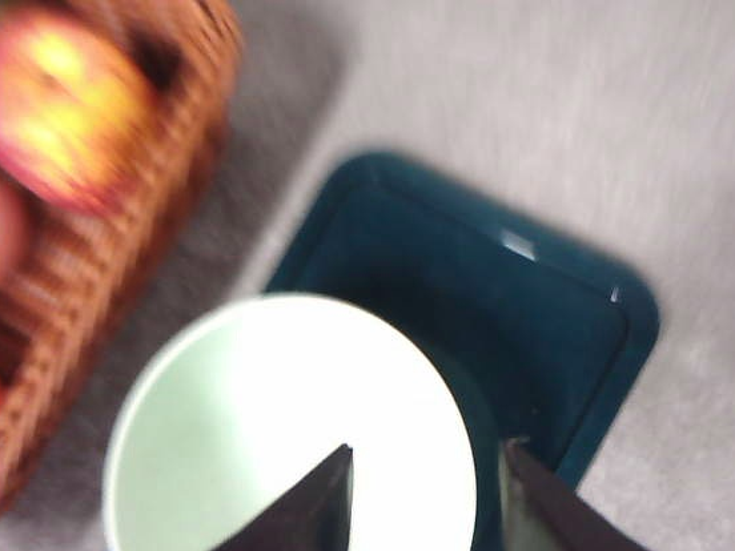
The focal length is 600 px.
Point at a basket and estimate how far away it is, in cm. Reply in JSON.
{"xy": [44, 353], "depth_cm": 22.5}
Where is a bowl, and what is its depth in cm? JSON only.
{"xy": [274, 379], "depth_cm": 24.1}
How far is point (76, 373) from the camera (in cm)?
27.1
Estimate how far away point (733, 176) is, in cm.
25.3
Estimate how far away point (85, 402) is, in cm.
29.1
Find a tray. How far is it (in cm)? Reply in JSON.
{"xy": [538, 326], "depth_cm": 25.4}
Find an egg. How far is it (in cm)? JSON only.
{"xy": [8, 220], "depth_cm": 27.5}
